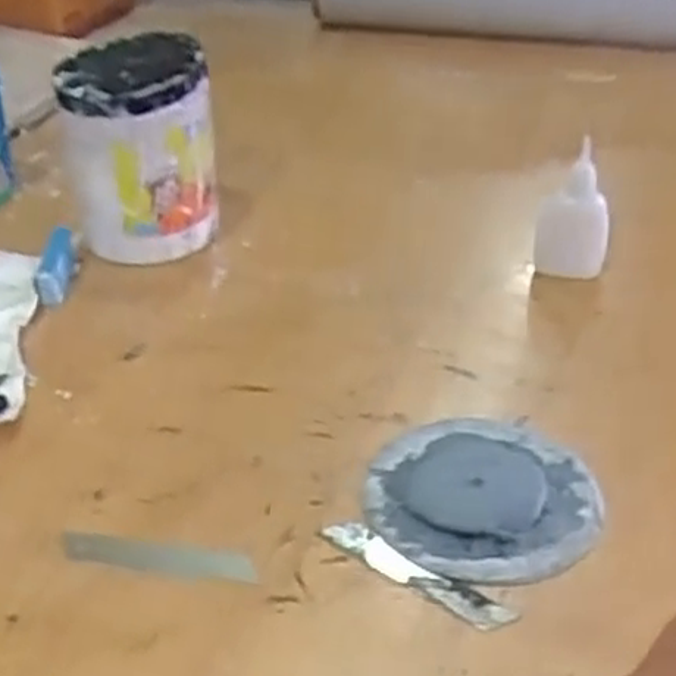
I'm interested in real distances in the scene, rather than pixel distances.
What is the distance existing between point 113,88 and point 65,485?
0.268 meters

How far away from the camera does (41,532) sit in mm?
498

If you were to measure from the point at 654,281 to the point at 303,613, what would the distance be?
1.148 ft

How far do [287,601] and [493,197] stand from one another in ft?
1.293

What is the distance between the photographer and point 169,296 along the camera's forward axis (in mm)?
679

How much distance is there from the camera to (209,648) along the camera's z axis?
44.5 centimetres

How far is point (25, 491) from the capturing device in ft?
1.728

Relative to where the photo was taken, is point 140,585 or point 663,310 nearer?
point 140,585

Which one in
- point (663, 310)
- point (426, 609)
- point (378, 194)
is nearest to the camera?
point (426, 609)

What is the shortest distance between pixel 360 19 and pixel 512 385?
1.938 feet

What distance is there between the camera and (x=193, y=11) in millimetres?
1125

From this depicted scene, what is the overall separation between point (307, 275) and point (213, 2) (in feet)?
1.808

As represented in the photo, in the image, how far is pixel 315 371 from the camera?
0.610 meters

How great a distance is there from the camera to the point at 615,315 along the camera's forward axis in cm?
66.5

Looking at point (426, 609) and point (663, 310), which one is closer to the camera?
point (426, 609)

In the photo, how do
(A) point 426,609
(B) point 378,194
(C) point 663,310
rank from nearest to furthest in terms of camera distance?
(A) point 426,609, (C) point 663,310, (B) point 378,194

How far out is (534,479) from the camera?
0.532 metres

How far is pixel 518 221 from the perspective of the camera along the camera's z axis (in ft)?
2.420

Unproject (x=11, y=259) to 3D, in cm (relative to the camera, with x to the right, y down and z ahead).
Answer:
(-22.6, -5.4, 70.5)

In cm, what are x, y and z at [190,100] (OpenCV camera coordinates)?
(-9.6, -15.0, 67.6)

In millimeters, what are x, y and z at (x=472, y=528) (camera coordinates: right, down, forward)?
(65, 93, 503)

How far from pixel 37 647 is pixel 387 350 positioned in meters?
0.278

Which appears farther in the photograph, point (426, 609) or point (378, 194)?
point (378, 194)
